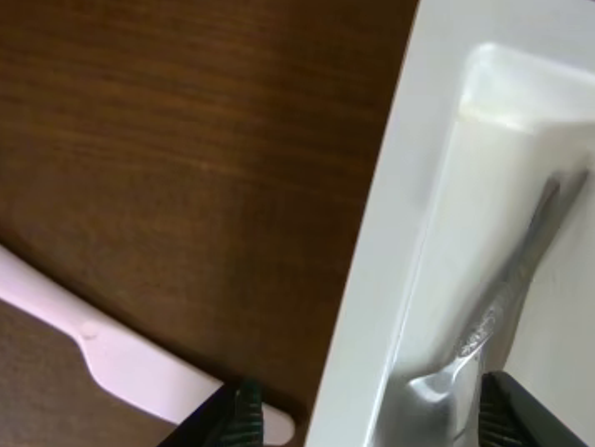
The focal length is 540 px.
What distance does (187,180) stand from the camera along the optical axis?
19.5cm

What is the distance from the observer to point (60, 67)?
193mm

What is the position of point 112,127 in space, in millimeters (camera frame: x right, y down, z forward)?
(-62, -33, 194)

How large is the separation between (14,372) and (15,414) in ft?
0.049

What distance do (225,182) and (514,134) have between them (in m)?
0.104

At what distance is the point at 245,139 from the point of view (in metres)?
0.192

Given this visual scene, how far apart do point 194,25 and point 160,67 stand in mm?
18

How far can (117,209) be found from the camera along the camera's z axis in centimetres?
19.7

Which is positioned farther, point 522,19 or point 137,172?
point 137,172

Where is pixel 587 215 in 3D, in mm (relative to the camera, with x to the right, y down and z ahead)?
(100, -2, 175)

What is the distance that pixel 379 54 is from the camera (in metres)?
0.187

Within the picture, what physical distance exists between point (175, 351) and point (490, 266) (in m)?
0.117

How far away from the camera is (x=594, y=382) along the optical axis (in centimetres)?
15.9

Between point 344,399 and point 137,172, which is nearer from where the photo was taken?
point 344,399

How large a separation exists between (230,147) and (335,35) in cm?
5.3

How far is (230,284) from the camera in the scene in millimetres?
197

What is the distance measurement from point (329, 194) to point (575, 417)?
110 mm

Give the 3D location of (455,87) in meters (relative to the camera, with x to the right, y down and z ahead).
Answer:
(0.043, -0.037, 0.141)

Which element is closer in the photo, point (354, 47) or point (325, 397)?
point (325, 397)

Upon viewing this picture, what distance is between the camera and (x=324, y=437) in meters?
0.152

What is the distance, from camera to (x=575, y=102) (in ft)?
0.513
